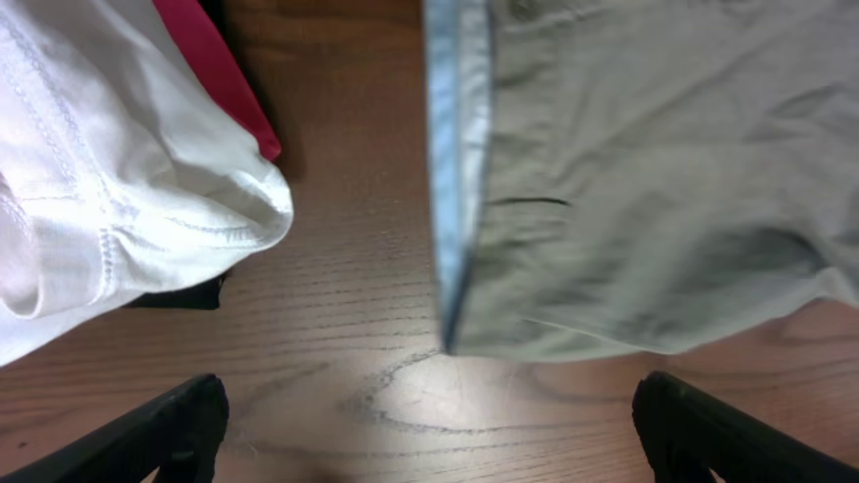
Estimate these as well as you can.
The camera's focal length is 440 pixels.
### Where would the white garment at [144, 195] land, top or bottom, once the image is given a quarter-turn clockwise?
Top

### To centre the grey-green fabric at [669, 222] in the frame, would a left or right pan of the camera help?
Right

